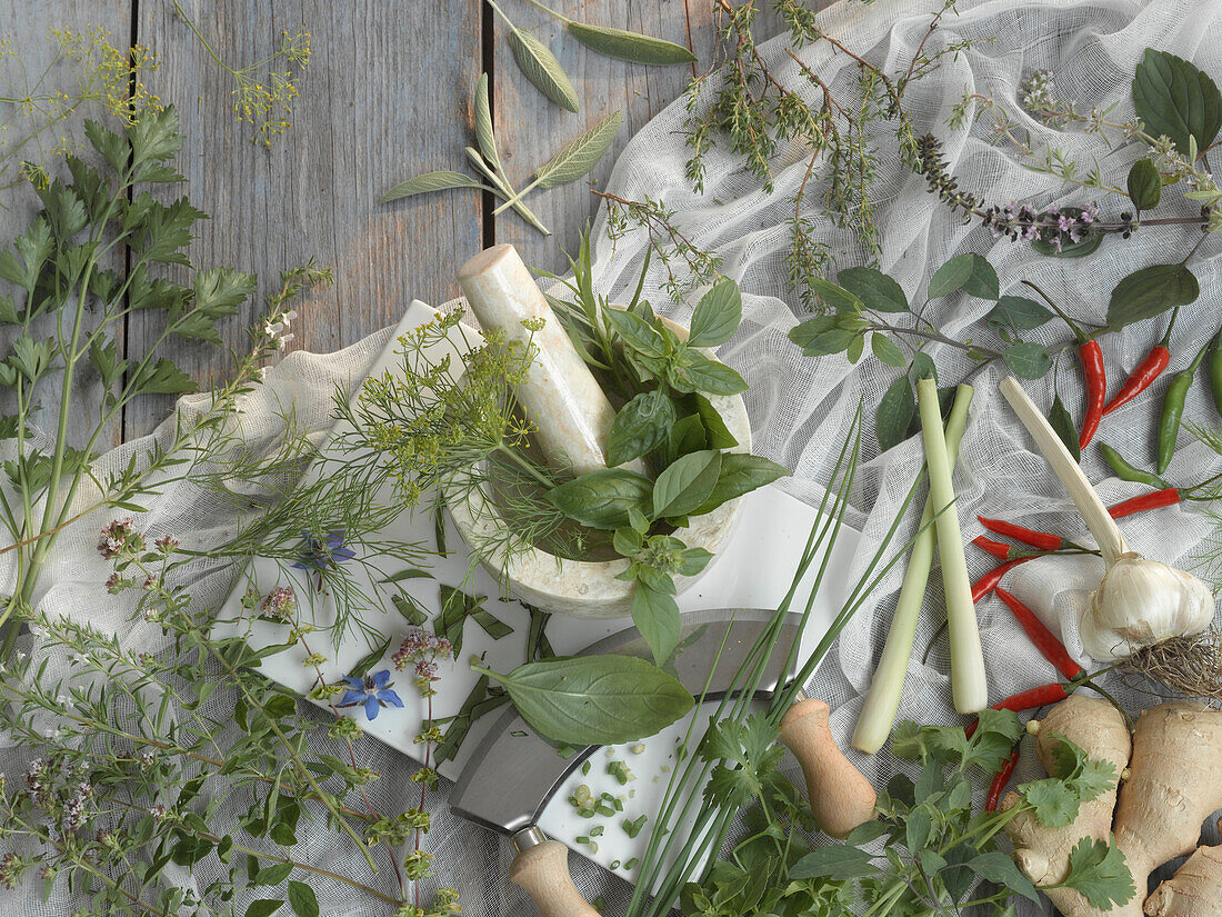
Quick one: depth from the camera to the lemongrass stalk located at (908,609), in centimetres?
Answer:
56.6 centimetres
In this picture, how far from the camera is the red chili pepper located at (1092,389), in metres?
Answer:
0.587 metres
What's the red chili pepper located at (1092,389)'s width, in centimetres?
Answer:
0.9 centimetres
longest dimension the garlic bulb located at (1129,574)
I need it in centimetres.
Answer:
13.0 centimetres
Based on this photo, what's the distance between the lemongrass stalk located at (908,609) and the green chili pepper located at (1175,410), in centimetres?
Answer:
15.6 centimetres
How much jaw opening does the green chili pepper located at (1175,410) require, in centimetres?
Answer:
1.0 centimetres
